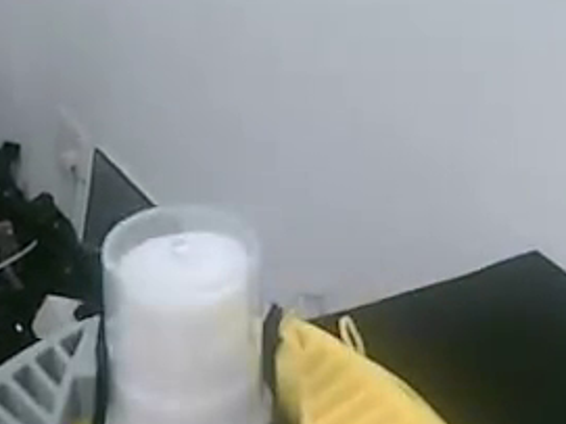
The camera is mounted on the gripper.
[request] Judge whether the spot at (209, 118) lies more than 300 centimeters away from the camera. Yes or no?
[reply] No.
